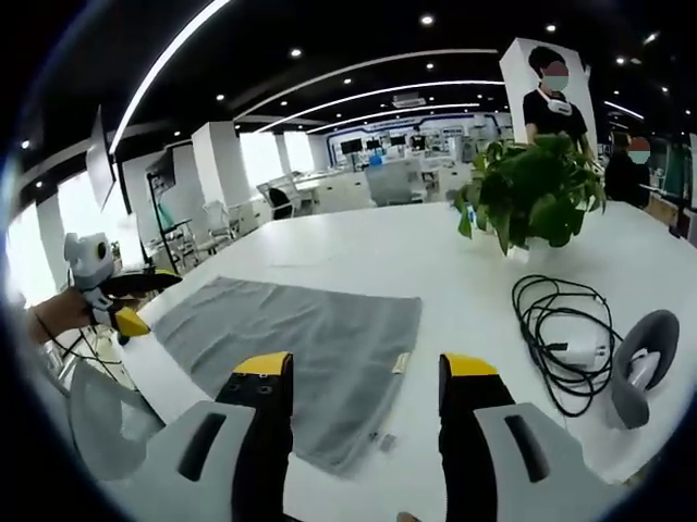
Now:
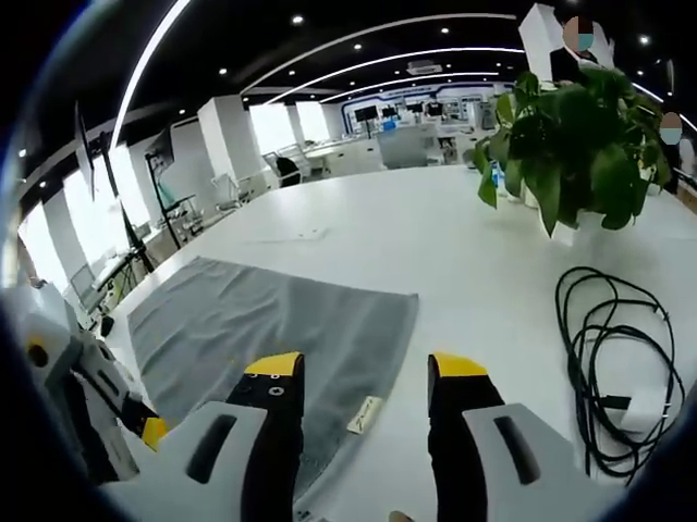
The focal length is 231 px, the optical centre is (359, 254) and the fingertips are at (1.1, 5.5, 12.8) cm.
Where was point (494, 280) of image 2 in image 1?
[469, 286]
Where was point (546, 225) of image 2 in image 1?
[503, 249]
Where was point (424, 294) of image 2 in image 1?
[424, 297]
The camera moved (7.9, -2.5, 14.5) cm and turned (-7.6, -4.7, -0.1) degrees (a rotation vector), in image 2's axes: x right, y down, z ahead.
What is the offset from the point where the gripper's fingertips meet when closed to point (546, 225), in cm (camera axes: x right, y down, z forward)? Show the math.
In image 1: (503, 249)
Lens distortion: too large to triangulate
Depth by eye ≈ 21.8 cm
Right of the camera ≈ 23.5 cm
Down from the camera ≈ -3.7 cm
From the fingertips = (right, down, depth) - fingertips = (23.5, -3.7, 21.8) - (1.1, 5.5, 12.8) = (22.4, -9.2, 9.0) cm
Between the fingers? no
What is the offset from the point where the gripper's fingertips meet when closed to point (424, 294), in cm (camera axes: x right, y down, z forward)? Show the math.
In image 1: (424, 297)
Lens distortion: small
Without the rotation = (424, 297) rotated by (7.6, 4.7, 0.1) degrees = (444, 267)
Disparity in y = 267 - 294 = -27 px
Pixels from centre = 267 - 254 = 13 px
Depth = (focal length · move down - pixels from centre · move ahead) / disparity = (231 · (-2.5) - 13 · 14.5) / (-27) = (-577.5 - 188.5) / (-27) = -766 / (-27) = 28.4 cm
Right of the camera ≈ 8.3 cm
Down from the camera ≈ 5.1 cm
From the fingertips = (right, down, depth) - fingertips = (8.3, 5.1, 28.4) - (1.1, 5.5, 12.8) = (7.2, -0.4, 15.6) cm
Between the fingers? no
